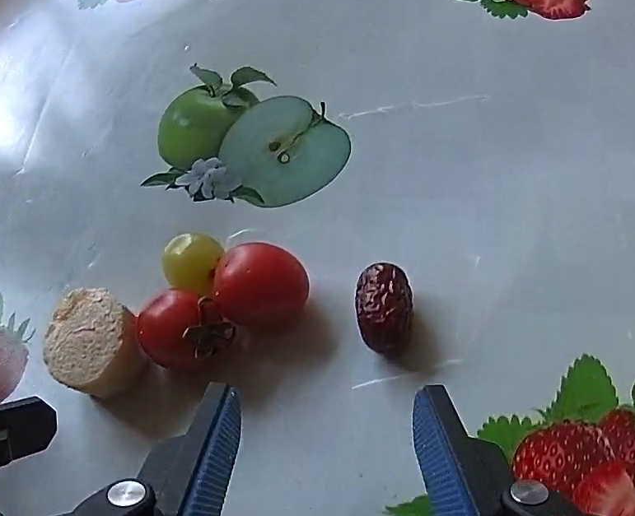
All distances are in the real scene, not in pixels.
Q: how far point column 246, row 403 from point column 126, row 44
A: About 21.6 cm
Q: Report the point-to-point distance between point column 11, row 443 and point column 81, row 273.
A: About 9.4 cm
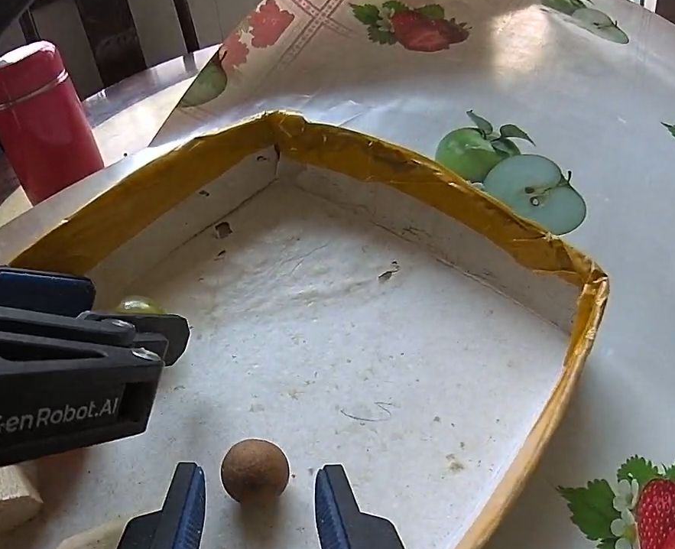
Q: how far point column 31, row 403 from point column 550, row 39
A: About 41.5 cm
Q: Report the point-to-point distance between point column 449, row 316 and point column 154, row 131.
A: About 34.6 cm
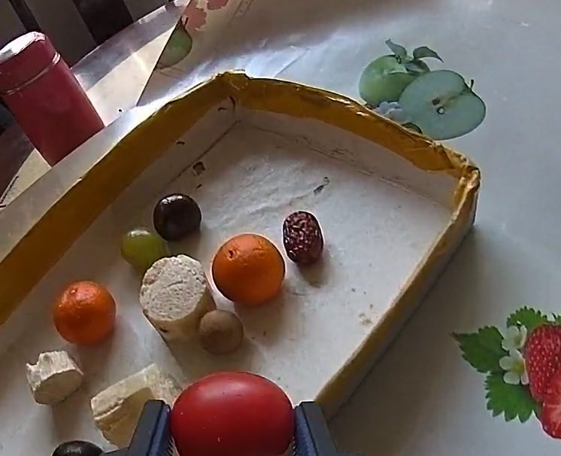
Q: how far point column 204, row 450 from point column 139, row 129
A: About 22.1 cm
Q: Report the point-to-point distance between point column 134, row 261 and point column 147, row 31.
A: About 48.4 cm
